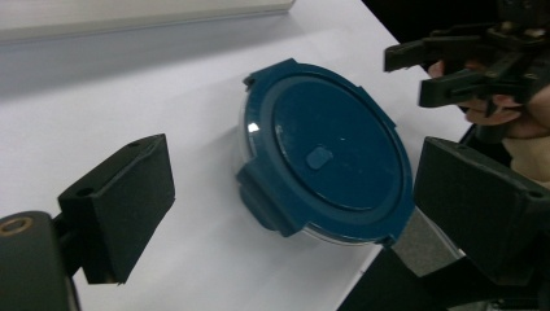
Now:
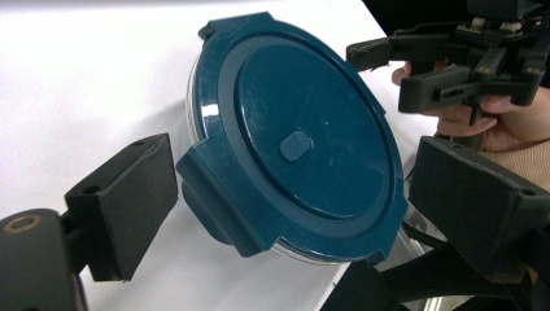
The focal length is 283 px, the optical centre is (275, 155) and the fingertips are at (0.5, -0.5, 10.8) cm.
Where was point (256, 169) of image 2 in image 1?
[290, 175]
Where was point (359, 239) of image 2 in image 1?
[374, 226]
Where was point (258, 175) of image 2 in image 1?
[292, 180]
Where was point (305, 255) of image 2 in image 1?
[329, 236]
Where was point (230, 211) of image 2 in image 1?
[274, 205]
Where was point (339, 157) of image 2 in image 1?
[354, 164]
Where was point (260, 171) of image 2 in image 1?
[293, 177]
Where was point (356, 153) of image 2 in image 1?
[368, 160]
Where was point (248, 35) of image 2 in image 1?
[279, 78]
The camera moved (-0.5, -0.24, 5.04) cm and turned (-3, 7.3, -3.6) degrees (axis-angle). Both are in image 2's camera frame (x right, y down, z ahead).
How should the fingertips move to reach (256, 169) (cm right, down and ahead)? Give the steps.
Match in image 1: (290, 175)
Lens distortion: small
With the camera's turn undone = (290, 175) rotated by (3, -7.3, 3.6) degrees = (253, 160)
Shift in y = 160 - 169 = -9 px, too small to triangulate
Depth by eye: about 12.2 cm
Right of the camera = (x - centre x) * depth / focal length = (256 - 275) * 12.2 / 283 = -0.8 cm
Down from the camera = (y - centre y) * depth / focal length = (169 - 155) * 12.2 / 283 = 0.6 cm
Offset = (right, down, depth) - fingertips = (-0.8, 0.6, 12.2) - (0.5, -0.5, 10.8) = (-1.3, 1.1, 1.4) cm
Is that point where the fingertips would close? maybe
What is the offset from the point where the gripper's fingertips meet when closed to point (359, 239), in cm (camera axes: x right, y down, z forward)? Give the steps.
Match in image 1: (374, 226)
Lens distortion: small
With the camera's turn undone = (374, 226) rotated by (3, -7.3, 3.6) degrees = (330, 213)
Shift in x = 330 - 359 = -29 px
Pixels from centre = 330 - 275 = 55 px
Depth = (focal length * move right - pixels from centre * move ahead) / shift = (283 * (-0.5) - 55 * 5.04) / (-29) = (-141.5 - 277.2) / (-29) = -418.7 / (-29) = 14.4 cm
Right of the camera = (x - centre x) * depth / focal length = (359 - 275) * 14.4 / 283 = 4.3 cm
Down from the camera = (y - centre y) * depth / focal length = (239 - 155) * 14.4 / 283 = 4.3 cm
Offset = (right, down, depth) - fingertips = (4.3, 4.3, 14.4) - (0.5, -0.5, 10.8) = (3.8, 4.8, 3.6) cm
Is that point where the fingertips would close? no
